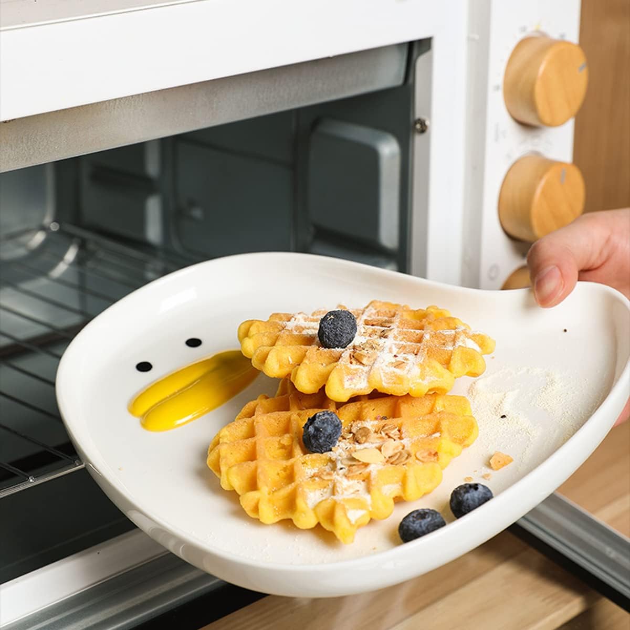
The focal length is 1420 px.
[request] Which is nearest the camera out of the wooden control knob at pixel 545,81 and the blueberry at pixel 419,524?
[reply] The blueberry.
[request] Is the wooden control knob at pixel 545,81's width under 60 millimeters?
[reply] Yes.
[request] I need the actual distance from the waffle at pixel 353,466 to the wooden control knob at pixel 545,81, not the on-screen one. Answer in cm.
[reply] 23.9 centimeters.
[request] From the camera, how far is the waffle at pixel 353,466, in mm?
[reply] 479 millimeters.
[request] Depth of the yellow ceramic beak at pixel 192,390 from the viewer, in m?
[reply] 0.550 meters.
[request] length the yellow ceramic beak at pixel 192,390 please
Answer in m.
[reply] 0.049 meters.
